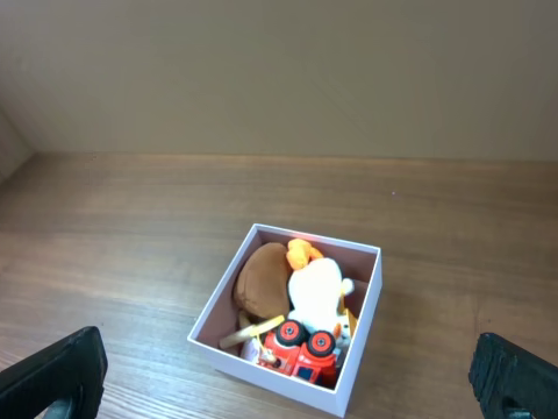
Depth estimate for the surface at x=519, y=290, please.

49.6 cm

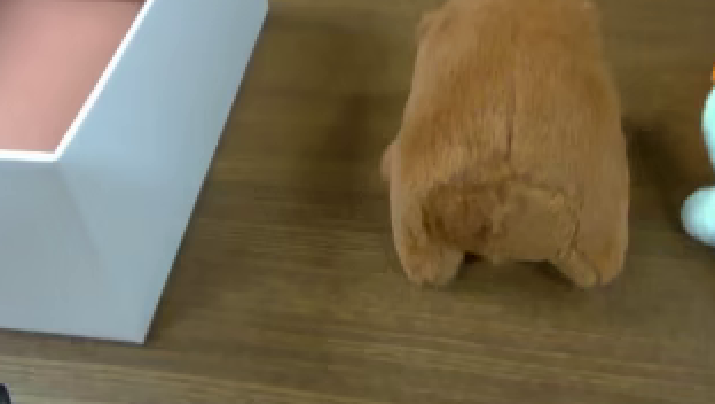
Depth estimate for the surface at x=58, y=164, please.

18.7 cm

